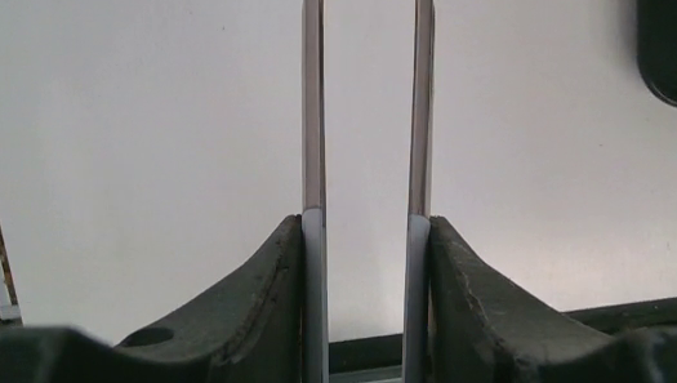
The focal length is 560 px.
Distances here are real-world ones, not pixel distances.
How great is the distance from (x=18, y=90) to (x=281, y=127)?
0.197m

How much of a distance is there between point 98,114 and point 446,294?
375 millimetres

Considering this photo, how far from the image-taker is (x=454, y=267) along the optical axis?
0.339 feet

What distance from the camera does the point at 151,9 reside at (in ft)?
1.309

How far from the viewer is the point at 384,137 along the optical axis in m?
0.401

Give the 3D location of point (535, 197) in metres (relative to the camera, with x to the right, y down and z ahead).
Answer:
(0.145, 0.005, 0.398)

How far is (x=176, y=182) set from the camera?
42.0 cm

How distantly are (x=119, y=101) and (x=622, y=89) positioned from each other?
365 mm

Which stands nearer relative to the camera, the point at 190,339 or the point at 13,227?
the point at 190,339

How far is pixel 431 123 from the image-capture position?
1.294 ft

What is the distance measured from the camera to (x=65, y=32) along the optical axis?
0.408 meters

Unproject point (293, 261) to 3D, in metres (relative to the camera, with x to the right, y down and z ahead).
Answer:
(-0.009, 0.014, 0.118)

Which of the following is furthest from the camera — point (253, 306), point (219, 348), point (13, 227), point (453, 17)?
point (13, 227)

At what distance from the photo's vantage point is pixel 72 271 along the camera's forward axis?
44.0 centimetres

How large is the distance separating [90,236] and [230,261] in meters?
0.108

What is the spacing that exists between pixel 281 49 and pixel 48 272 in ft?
0.815

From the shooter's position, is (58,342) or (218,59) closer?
(58,342)

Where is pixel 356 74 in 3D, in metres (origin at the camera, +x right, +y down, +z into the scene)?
(0.014, -0.084, 0.394)

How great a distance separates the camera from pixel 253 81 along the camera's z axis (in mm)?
402

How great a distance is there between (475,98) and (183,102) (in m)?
0.212

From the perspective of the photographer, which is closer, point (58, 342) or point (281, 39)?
point (58, 342)

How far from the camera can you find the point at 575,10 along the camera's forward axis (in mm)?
373

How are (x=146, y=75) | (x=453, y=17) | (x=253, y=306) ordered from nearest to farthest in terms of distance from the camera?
(x=253, y=306)
(x=453, y=17)
(x=146, y=75)
